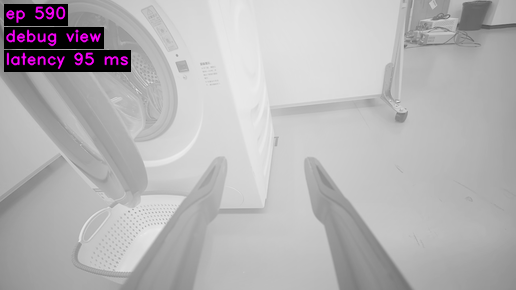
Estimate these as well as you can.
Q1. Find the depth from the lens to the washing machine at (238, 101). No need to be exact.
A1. Looks like 0.43 meters.

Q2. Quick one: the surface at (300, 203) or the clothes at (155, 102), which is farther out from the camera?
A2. Probably the surface at (300, 203).

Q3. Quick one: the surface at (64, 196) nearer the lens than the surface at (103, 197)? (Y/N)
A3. N.

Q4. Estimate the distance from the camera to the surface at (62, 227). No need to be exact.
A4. I'd say 0.74 meters.

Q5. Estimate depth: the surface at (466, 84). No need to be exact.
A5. I'd say 1.10 meters.

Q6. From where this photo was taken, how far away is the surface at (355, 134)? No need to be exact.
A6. Estimated at 0.91 meters.

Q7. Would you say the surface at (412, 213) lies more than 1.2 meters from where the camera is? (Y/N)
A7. N.

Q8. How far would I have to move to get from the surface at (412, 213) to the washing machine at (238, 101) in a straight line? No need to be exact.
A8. 0.58 meters or so.

